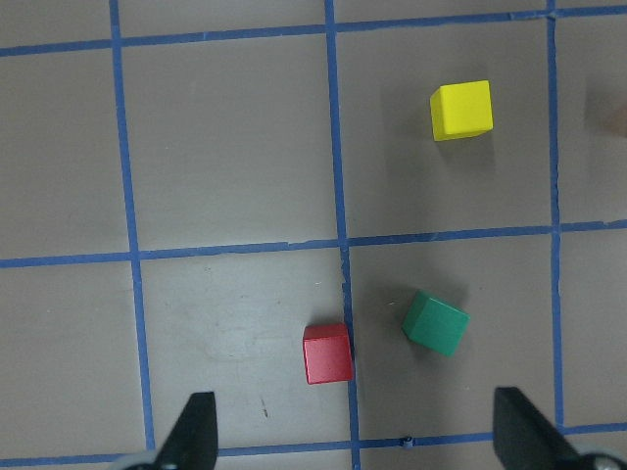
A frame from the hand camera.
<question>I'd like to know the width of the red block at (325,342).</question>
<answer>Just about 4.9 cm.</answer>
